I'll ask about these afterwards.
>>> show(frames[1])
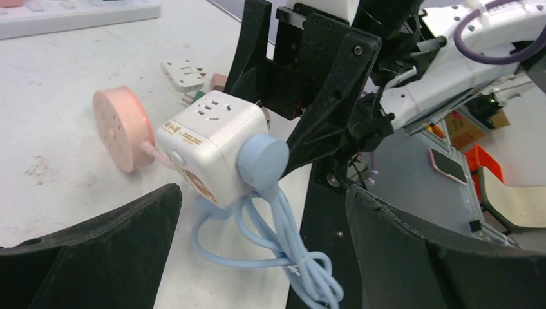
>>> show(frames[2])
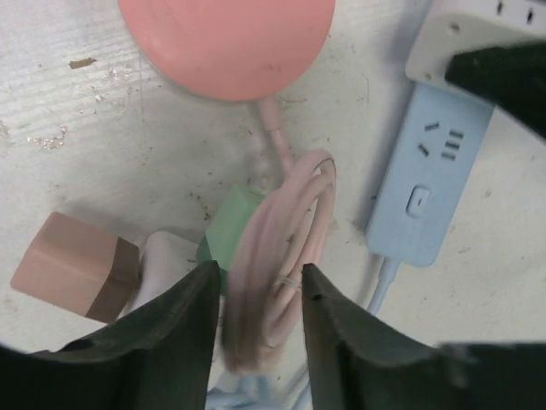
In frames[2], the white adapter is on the right.
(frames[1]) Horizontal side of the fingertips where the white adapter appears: left
